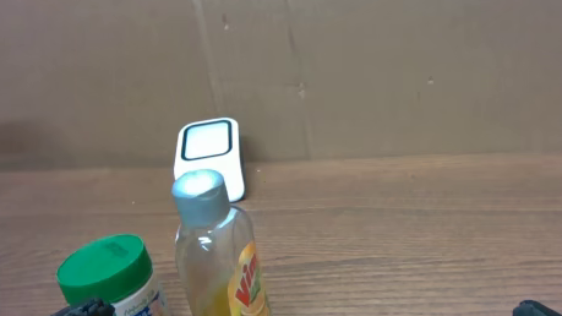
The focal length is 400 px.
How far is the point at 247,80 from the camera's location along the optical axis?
64.0cm

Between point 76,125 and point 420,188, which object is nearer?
point 420,188

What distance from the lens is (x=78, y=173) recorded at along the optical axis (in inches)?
30.83

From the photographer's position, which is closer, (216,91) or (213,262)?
(213,262)

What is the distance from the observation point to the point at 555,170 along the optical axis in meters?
0.487

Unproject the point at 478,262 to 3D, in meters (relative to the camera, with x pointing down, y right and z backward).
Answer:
(0.101, 0.189, -0.360)

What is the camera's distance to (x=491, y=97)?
538 millimetres

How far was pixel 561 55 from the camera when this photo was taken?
0.491 metres

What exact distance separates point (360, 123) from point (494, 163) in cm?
20.3

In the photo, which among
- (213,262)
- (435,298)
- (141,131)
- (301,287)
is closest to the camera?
(213,262)

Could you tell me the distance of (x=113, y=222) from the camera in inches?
22.43

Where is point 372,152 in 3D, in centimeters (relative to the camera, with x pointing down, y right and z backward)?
(-0.9, 14.8, -62.5)

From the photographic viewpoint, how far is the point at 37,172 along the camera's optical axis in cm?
82.9

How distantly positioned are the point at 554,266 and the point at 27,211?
0.720 metres

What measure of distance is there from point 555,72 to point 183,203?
520 mm

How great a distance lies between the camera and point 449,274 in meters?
0.352

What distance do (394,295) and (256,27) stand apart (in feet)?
1.412

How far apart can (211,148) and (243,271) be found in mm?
341

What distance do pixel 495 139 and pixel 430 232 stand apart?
0.236 m

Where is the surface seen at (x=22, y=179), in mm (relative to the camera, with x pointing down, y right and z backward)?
(42, -486, -798)

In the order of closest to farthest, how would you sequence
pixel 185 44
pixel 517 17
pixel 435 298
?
1. pixel 435 298
2. pixel 517 17
3. pixel 185 44

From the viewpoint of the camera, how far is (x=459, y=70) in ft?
1.764

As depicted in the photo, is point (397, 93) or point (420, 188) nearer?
point (420, 188)
